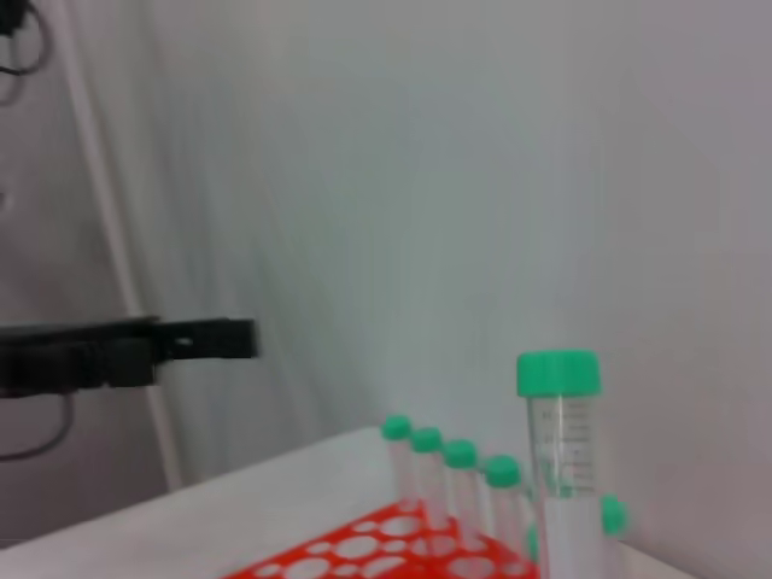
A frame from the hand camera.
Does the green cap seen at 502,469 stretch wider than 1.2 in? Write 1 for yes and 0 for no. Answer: 0
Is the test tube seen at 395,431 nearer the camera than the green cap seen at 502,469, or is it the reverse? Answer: green cap
